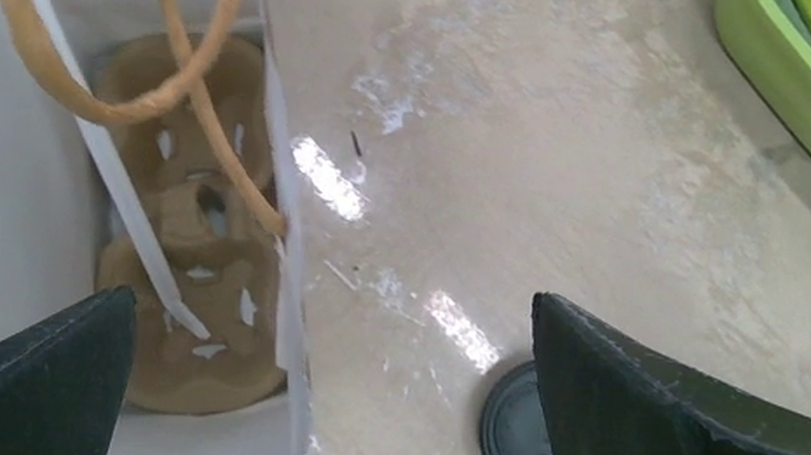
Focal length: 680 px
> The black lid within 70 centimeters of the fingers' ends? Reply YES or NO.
YES
